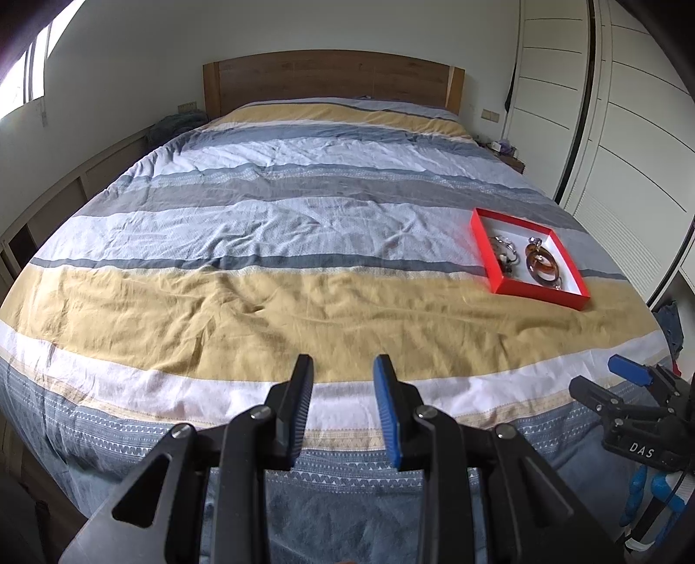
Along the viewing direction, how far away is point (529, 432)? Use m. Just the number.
0.199

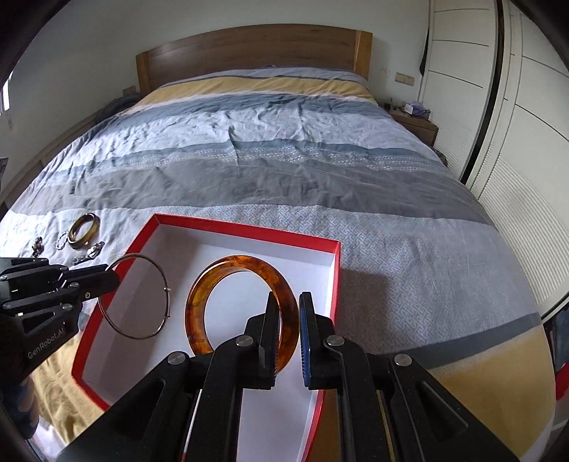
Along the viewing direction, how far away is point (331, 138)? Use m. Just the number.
0.481

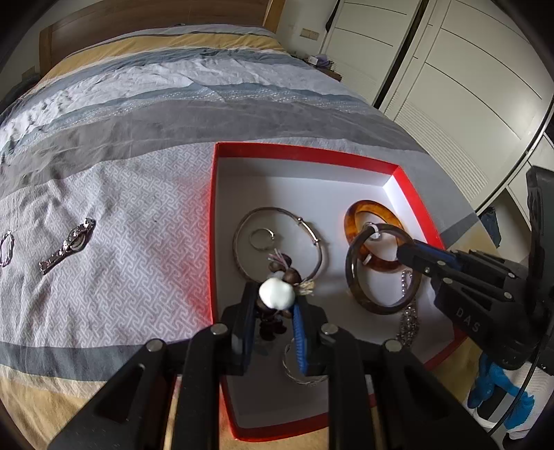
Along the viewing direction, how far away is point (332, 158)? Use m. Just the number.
0.195

